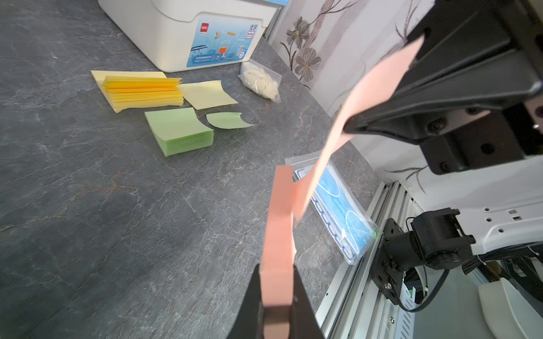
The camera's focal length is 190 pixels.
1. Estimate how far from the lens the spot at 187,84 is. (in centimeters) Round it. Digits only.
38
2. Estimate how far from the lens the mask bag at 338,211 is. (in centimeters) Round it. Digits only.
40
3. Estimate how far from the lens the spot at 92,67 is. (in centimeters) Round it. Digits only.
29
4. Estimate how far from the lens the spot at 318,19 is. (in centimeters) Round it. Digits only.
66
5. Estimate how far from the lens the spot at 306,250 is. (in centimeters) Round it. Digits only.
33
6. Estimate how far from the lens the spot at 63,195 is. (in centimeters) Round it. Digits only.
20
